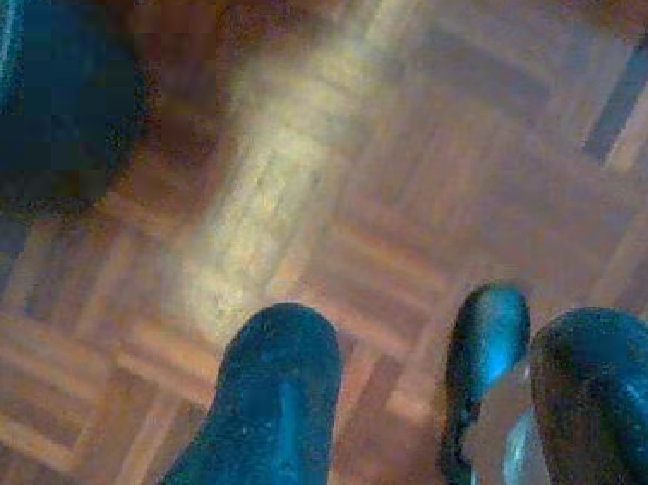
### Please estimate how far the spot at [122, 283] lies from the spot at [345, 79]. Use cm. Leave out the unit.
27.7

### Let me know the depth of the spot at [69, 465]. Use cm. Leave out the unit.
67.0

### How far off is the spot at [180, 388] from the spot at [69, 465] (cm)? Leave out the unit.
13.5

